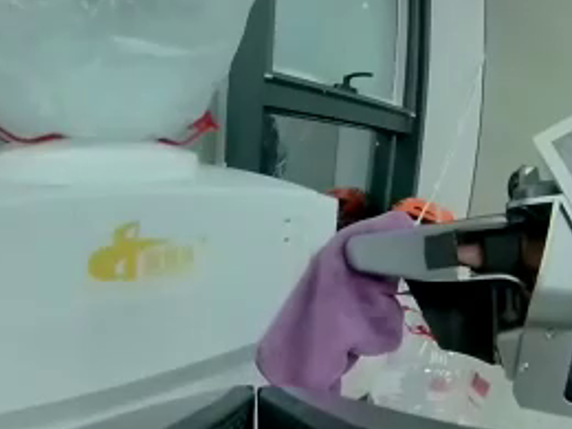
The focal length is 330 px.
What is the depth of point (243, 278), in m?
0.197
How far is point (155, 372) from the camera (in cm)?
17.4
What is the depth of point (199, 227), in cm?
17.2
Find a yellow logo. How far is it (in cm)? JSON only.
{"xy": [141, 254], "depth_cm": 15.6}
